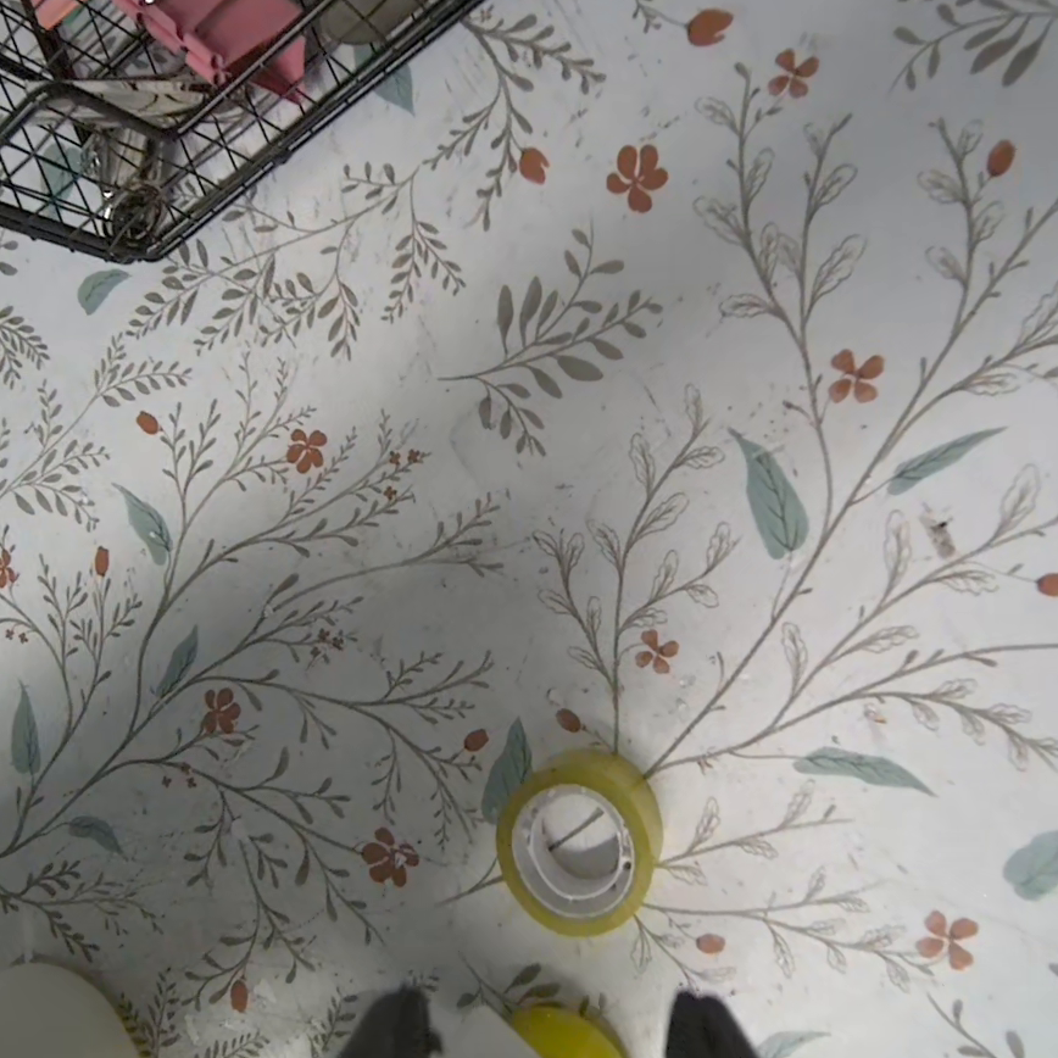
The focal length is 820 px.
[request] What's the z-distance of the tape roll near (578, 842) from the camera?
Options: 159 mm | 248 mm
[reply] 248 mm
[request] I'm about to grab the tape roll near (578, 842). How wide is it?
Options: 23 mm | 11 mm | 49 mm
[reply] 49 mm
